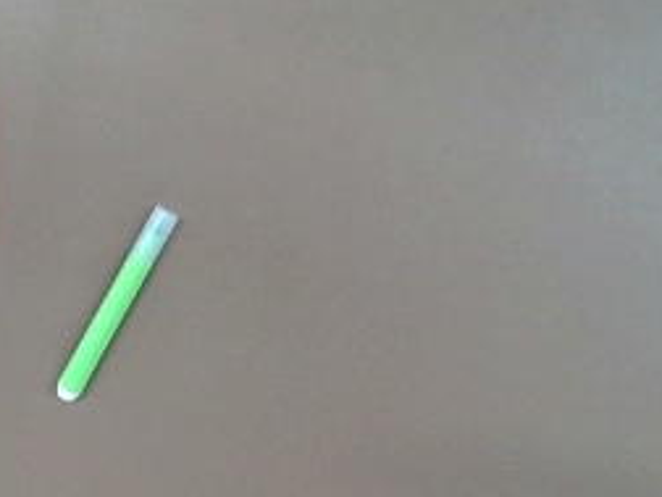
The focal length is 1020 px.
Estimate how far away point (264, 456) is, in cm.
64.0
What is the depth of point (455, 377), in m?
0.63
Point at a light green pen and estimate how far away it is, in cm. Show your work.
Location: (82, 366)
Endpoints: (63, 399), (168, 210)
Size in pixels = √((168 - 63)² + (399 - 210)²) = 216 px
Physical size ≈ 13.3 cm
Distance from the camera = focal length × physical size / size in pixels = 1020 × 13.3 / 216 = 62.8 cm
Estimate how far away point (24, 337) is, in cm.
63.2
